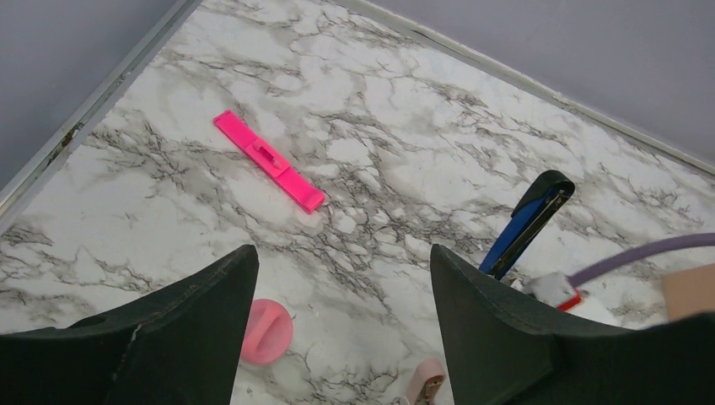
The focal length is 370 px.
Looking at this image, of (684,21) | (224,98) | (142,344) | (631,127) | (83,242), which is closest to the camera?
(142,344)

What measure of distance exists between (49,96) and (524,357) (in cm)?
50.1

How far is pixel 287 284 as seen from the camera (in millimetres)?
376

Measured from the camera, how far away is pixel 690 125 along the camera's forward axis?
0.62 m

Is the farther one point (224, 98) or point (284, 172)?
point (224, 98)

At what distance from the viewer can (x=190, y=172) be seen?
1.302 feet

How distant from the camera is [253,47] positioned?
1.601 ft

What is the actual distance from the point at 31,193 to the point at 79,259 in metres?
0.09

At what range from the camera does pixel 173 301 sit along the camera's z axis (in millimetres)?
87

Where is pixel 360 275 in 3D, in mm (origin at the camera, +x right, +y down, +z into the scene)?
(-1, 75, 400)

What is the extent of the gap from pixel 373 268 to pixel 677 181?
57.0 cm

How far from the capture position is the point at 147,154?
392 millimetres

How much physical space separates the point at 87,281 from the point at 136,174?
11.5 cm

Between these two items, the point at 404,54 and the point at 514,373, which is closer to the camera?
the point at 514,373

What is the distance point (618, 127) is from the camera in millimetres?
624

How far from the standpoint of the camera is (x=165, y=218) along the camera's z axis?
1.216 ft

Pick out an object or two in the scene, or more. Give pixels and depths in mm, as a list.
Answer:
- flat pink bar (269, 161): 413 mm
- stapler (526, 223): 352 mm
- red-and-white box (556, 289): 225 mm

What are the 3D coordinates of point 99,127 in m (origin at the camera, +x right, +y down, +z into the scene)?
(-0.283, -0.085, 0.390)
